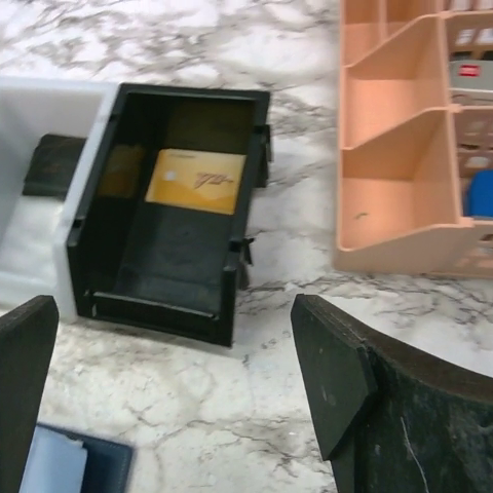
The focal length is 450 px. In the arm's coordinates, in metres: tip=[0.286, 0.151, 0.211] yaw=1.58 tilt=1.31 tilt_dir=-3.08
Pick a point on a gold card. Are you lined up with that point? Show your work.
Gold card: pixel (196, 177)
Where the gripper would land, going straight down: (236, 384)
Error right in the image ≈ -0.025 m
Error up in the image ≈ 0.172 m
Image right, in the arm's axes = (cos(yaw), sin(yaw)) = (cos(1.58), sin(1.58)) = (-0.009, 1.000)
Image up, in the arm's axes = (-sin(yaw), cos(yaw)) = (-1.000, -0.009)
Move = error right * image right + error up * image up = -0.025 * (-0.009, 1.000) + 0.172 * (-1.000, -0.009) = (-0.172, -0.027) m
Goal = tip + move = (0.286, 0.151) + (-0.172, -0.027) = (0.114, 0.124) m
Distance to move = sqrt((-0.172)^2 + (-0.027)^2) = 0.174 m
Lined up (within 0.02 m)? 0.174 >= 0.02, so no
